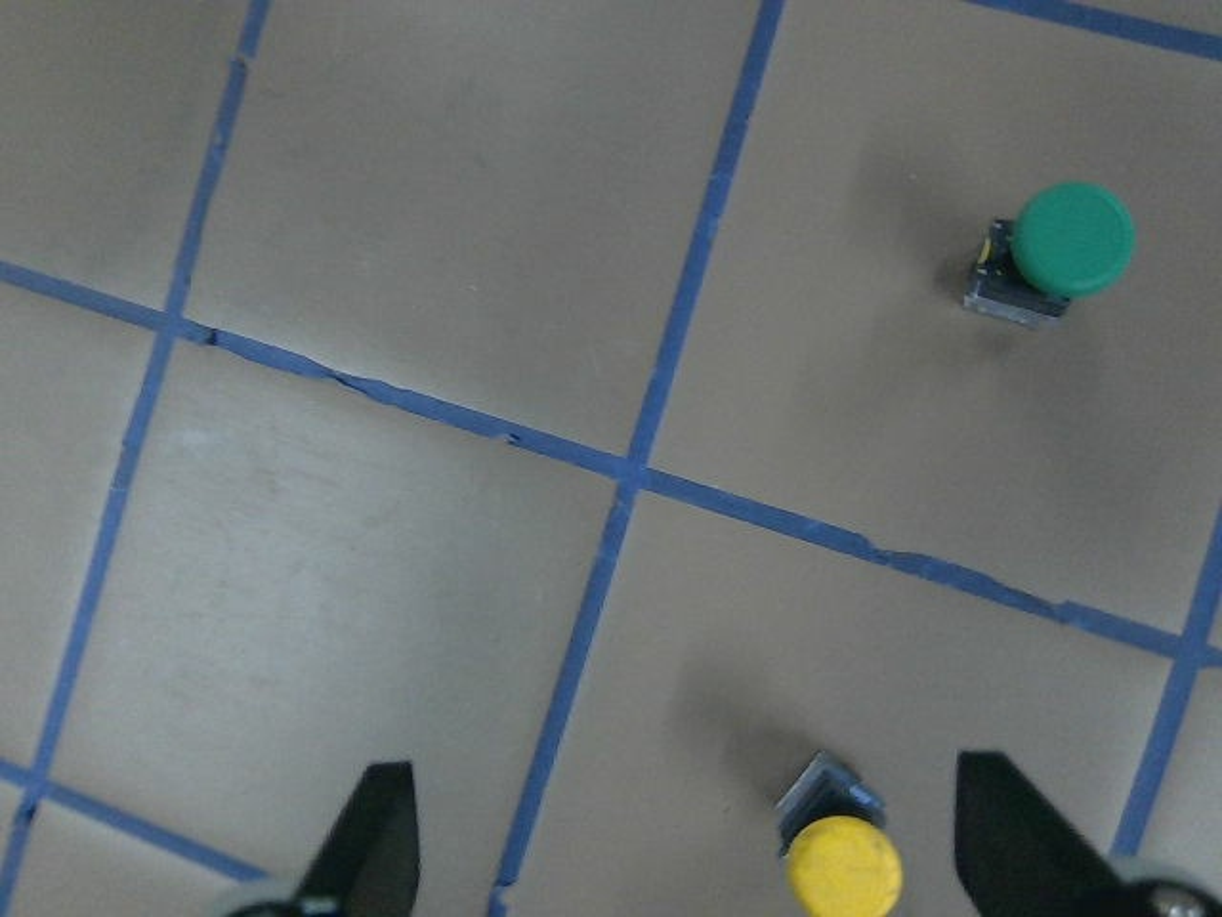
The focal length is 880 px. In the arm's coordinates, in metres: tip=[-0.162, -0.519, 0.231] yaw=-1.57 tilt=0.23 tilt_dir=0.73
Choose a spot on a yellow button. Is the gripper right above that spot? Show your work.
Yellow button: pixel (842, 864)
Spot straight below the gripper: (728, 632)
Offset right in the image ~ 0.040 m
Offset up in the image ~ -0.071 m
Image right, in the arm's axes = (cos(yaw), sin(yaw)) = (cos(-1.57), sin(-1.57)) = (0.001, -1.000)
Image up, in the arm's axes = (-sin(yaw), cos(yaw)) = (1.000, 0.001)
Move = offset right * image right + offset up * image up = 0.040 * (0.001, -1.000) + (-0.071) * (1.000, 0.001) = (-0.071, -0.040) m
Target = tip + move = (-0.162, -0.519) + (-0.071, -0.040) = (-0.233, -0.559) m
Distance to move = sqrt((-0.071)**2 + (-0.040)**2) = 0.081 m
Lined up (within 0.02 m)? 0.081 >= 0.02, so no
